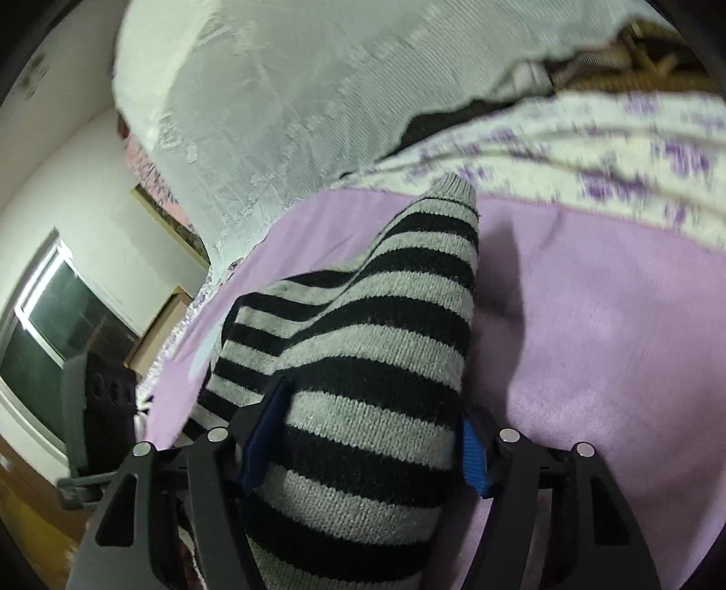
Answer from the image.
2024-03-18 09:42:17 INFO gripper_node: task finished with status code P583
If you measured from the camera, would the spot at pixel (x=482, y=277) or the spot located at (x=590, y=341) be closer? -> spot located at (x=590, y=341)
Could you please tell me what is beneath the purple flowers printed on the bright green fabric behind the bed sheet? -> The fabric with purple flowers is cream or white, not bright green.
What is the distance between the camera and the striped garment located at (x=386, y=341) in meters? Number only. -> 0.094
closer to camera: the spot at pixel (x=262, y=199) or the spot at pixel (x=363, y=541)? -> spot at pixel (x=363, y=541)
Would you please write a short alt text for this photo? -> A robotic gripper holds up a piece of knitted fabric above a bed in a room.
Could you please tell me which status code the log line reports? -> The log line reports status code P583.
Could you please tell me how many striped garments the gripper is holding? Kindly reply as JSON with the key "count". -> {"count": 1}
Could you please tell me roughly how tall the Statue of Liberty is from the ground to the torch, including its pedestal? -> About 93 metres (305 feet).
